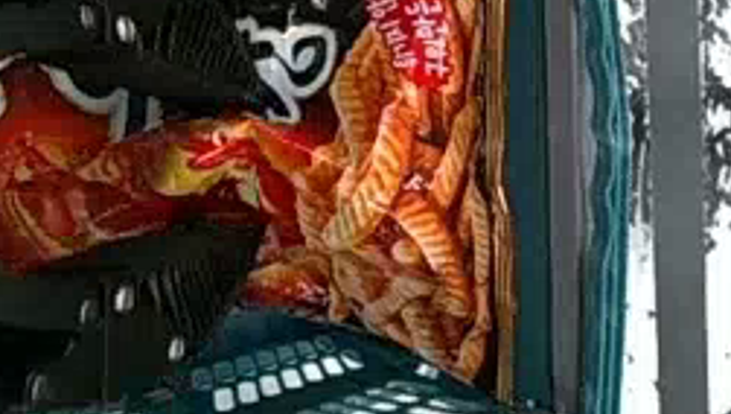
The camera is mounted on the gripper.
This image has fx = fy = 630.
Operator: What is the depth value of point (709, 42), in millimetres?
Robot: 1942 millimetres
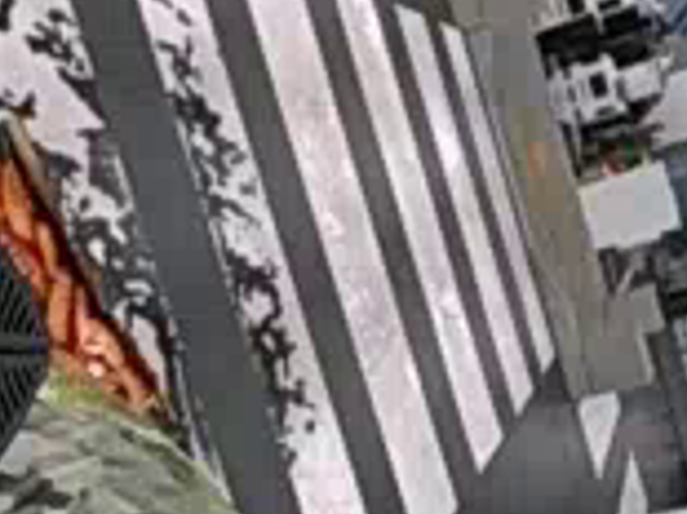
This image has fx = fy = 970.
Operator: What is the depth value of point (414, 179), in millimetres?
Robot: 4544 millimetres
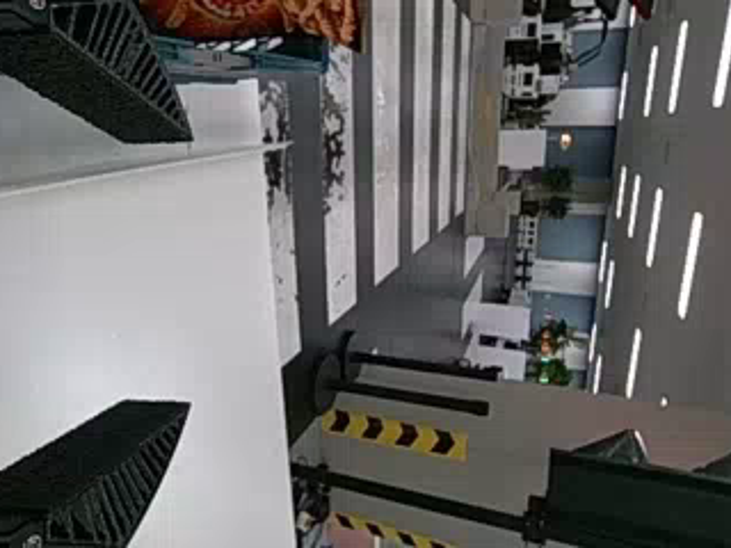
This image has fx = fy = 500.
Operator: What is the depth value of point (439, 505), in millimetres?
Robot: 1681 millimetres
